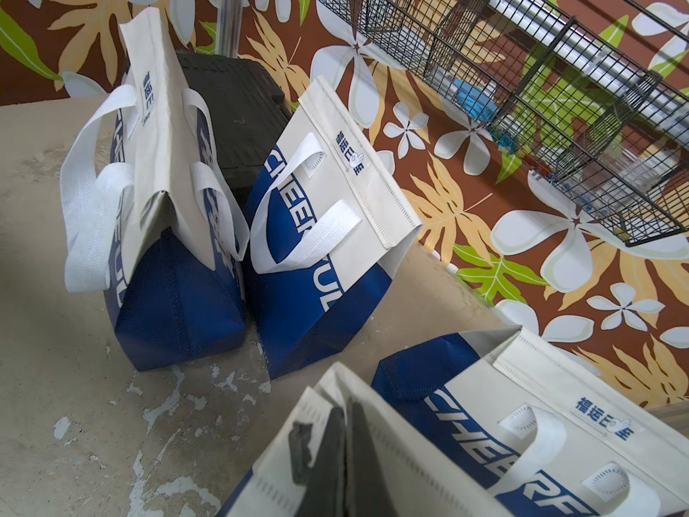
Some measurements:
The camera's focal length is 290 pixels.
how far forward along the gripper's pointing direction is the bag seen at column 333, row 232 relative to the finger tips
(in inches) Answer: Estimated 6.5 inches.
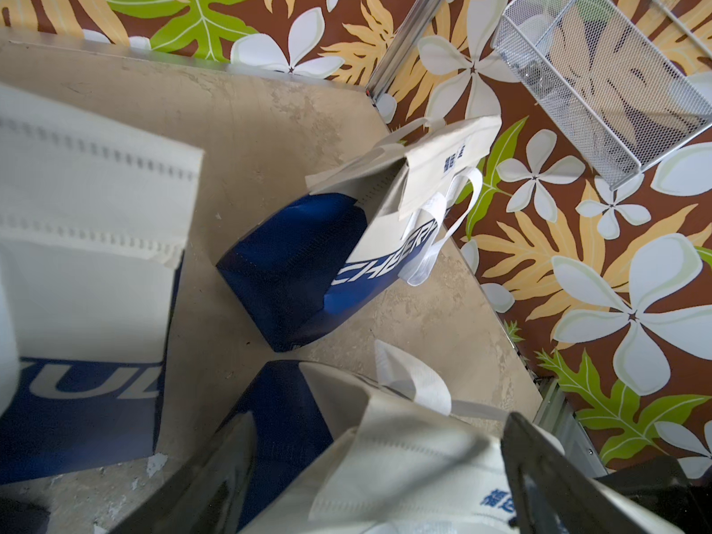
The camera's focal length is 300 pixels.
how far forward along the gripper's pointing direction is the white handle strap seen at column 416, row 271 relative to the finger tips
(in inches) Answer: Estimated 9.1 inches.
